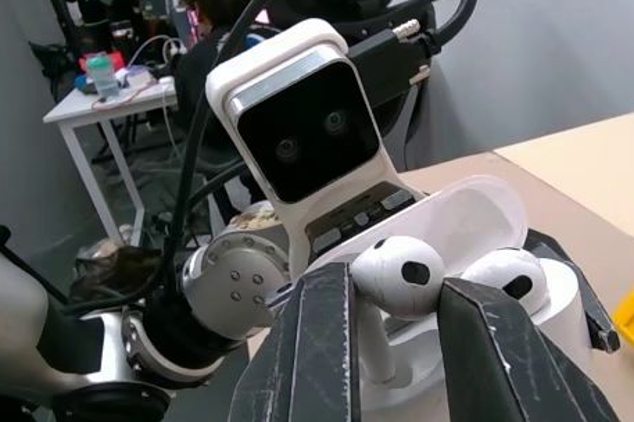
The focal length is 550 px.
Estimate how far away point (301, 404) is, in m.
0.061
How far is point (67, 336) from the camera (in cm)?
31.2
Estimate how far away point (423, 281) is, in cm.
9.3
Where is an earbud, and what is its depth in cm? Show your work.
Pixel: (509, 269)
Endpoints: (482, 258), (548, 293)
Size in pixels = sqrt((548 - 482)^2 + (293 - 258)^2) = 75 px
Actual size ≈ 1.5 cm
Distance from the camera = focal length * actual size / size in pixels = 550 * 1.5 / 75 = 11.0 cm
